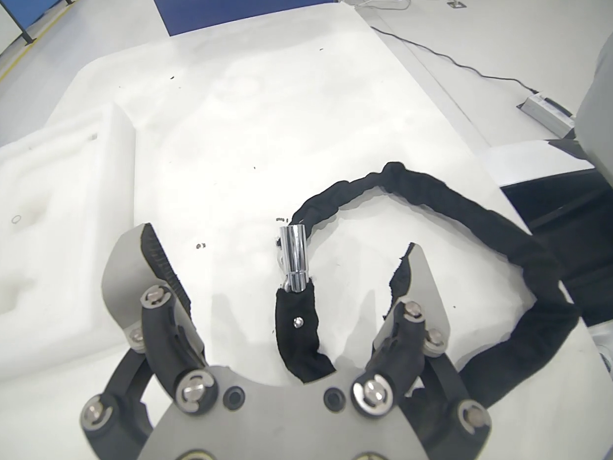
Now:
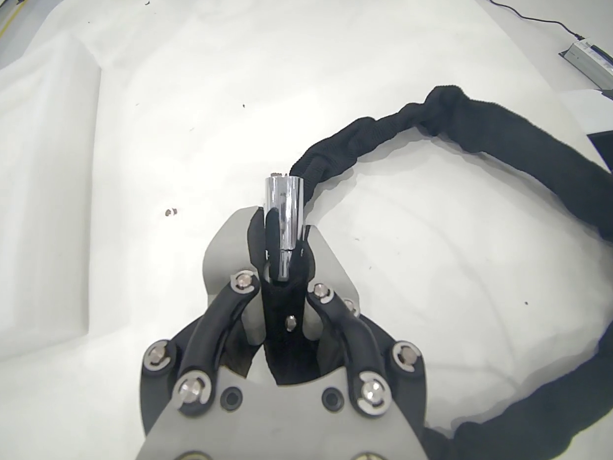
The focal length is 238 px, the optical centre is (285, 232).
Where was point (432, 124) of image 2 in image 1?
[387, 186]
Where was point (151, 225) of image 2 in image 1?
[185, 256]
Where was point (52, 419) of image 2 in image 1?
hidden
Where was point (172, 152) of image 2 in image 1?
[200, 200]
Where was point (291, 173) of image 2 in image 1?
[294, 219]
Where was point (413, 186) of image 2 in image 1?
[376, 228]
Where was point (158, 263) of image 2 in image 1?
[192, 283]
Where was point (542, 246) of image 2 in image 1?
[465, 267]
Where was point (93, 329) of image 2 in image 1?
hidden
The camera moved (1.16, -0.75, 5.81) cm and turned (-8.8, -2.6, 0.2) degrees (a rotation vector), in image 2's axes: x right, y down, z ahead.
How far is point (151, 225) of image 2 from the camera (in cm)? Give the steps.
Match in image 1: (185, 256)
Lens distortion: small
Without the rotation = (185, 256) rotated by (8.8, 2.6, -0.2) degrees = (198, 220)
Parallax in x = 198 − 151 = 47 px
Pixels from centre = 198 − 285 = -87 px
Depth = (focal length × move right − pixels from centre × move ahead) / parallax = (238 × 1.16 − (-87) × 5.81) / 47 = (276.08 − (-505.47)) / 47 = 781.55 / 47 = 16.6 cm
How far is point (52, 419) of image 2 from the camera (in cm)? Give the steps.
Match in image 1: hidden, so can't triangulate
Estimated depth ≈ 12.3 cm
